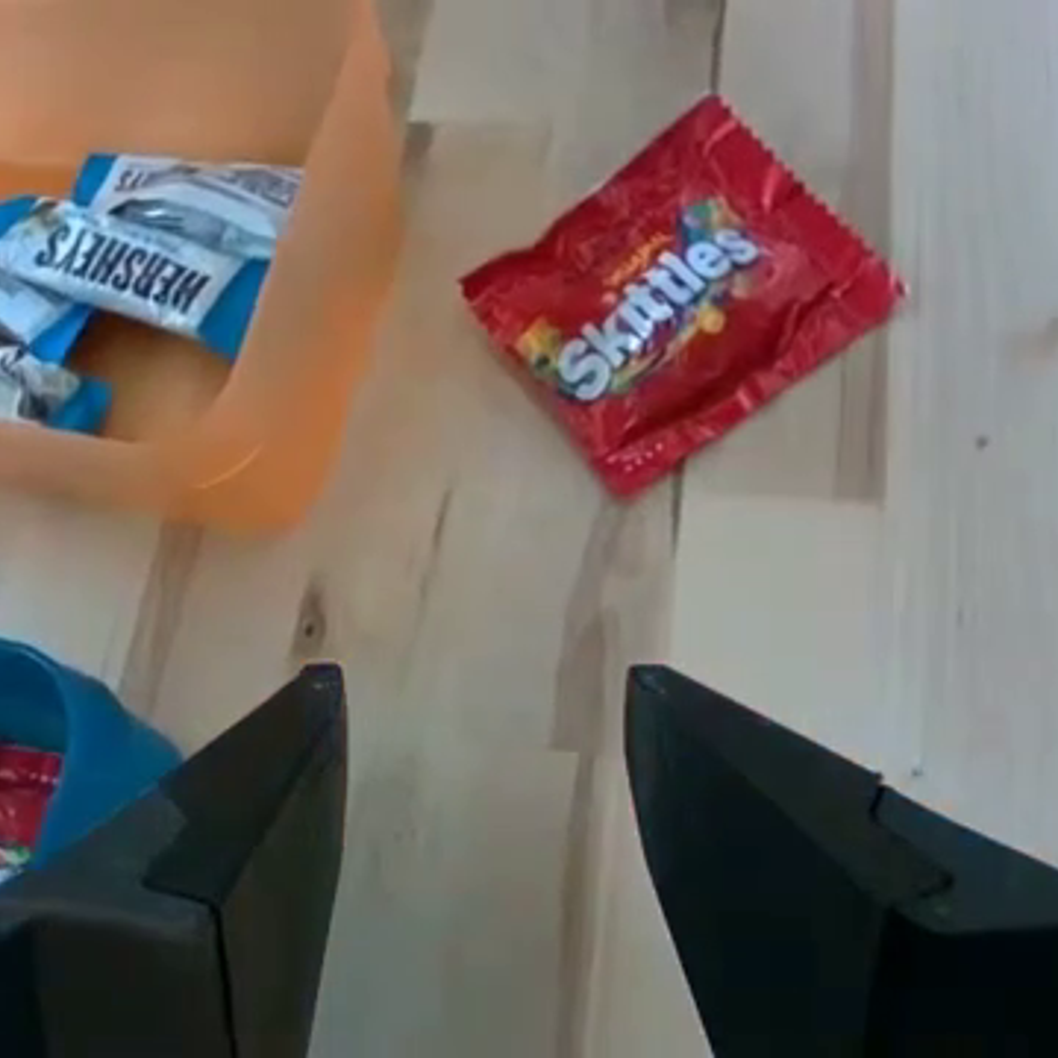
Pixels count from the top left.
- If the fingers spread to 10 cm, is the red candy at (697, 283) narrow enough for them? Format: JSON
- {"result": true}
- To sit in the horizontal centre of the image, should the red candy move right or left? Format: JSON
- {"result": "left"}
